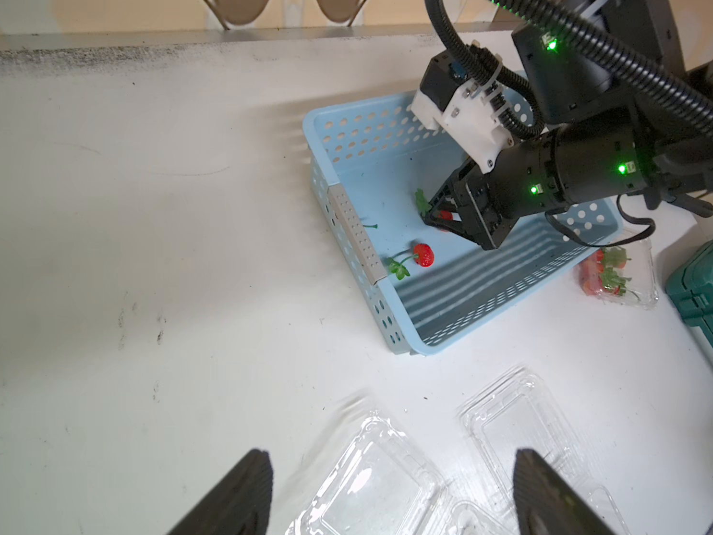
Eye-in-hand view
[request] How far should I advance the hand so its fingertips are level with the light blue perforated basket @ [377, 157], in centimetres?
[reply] 32.5 cm
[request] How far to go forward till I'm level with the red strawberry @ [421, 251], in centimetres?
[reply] 26.0 cm
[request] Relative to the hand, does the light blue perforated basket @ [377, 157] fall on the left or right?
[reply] left
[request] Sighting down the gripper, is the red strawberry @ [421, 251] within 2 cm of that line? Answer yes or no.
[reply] no
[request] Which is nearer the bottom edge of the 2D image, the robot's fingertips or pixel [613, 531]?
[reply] pixel [613, 531]
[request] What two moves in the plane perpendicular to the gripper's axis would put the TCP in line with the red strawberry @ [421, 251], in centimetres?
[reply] right by 3.0 cm / down by 4.1 cm
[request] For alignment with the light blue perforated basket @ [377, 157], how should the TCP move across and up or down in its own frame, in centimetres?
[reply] left by 1.9 cm / up by 4.1 cm
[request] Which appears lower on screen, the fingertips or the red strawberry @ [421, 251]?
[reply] the fingertips
